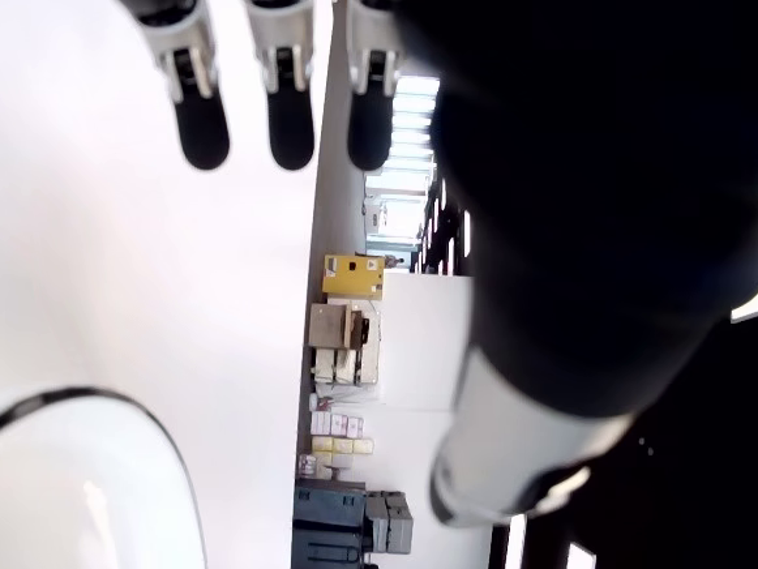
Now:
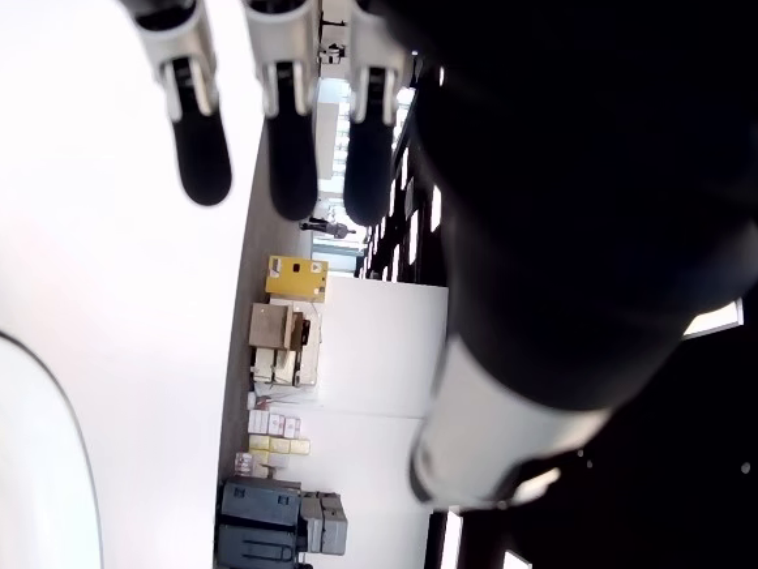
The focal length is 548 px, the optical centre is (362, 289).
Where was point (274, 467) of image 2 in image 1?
[338, 468]
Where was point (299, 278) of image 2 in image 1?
[355, 276]
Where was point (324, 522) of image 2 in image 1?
[389, 521]
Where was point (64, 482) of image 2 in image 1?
[163, 519]
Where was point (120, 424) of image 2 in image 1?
[206, 442]
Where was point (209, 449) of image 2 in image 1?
[286, 458]
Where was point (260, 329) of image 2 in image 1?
[318, 330]
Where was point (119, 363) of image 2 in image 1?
[203, 378]
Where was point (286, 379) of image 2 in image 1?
[347, 378]
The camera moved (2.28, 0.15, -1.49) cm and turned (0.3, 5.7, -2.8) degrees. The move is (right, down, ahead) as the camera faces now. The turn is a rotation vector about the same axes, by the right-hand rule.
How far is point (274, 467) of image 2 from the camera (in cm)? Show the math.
In image 1: (338, 468)
Lens distortion: too large to triangulate
Depth by eye ≈ 368.3 cm
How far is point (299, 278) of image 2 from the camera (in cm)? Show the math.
In image 1: (355, 276)
Lens distortion: small
With the camera's turn undone = (355, 276) rotated by (-0.3, -5.7, 2.8) degrees = (301, 277)
Parallax in x = 301 − 299 = 2 px, too small to triangulate
Depth by eye ≈ 378.2 cm
